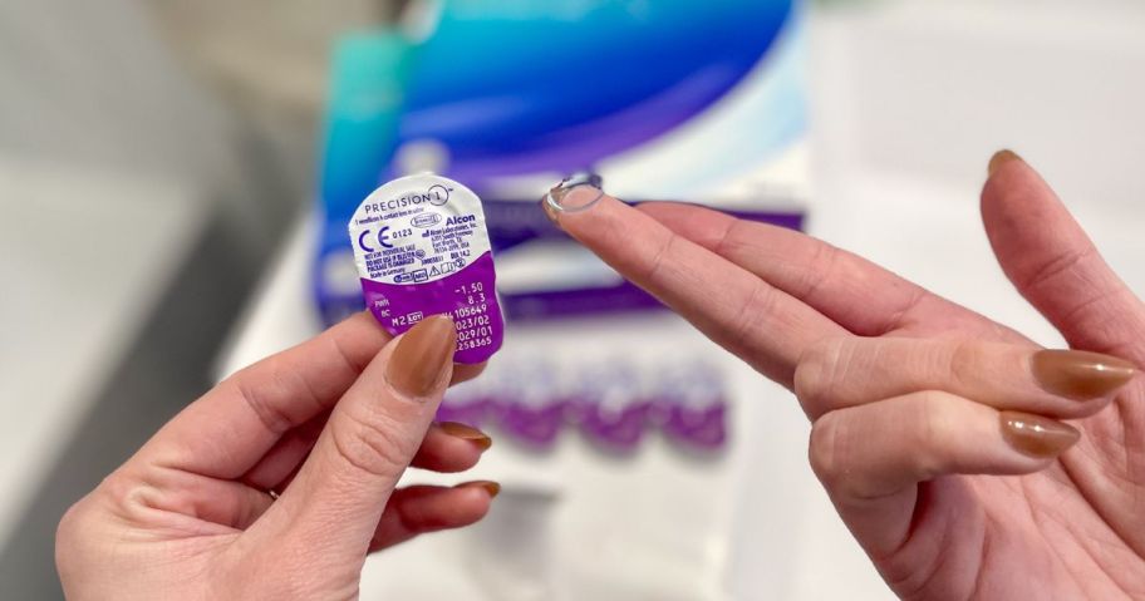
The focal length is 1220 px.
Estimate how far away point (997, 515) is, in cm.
27.1
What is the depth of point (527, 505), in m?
0.368
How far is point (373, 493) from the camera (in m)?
0.244
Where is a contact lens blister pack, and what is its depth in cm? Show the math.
Pixel: (430, 261)
Edges: (382, 186), (487, 356)
Size in the image = √((487 - 382)² + (356 - 186)²) = 200 px
Actual size ≈ 4.3 cm
Depth = focal length × actual size / size in the image = 1220 × 4.3 / 200 = 26.2 cm
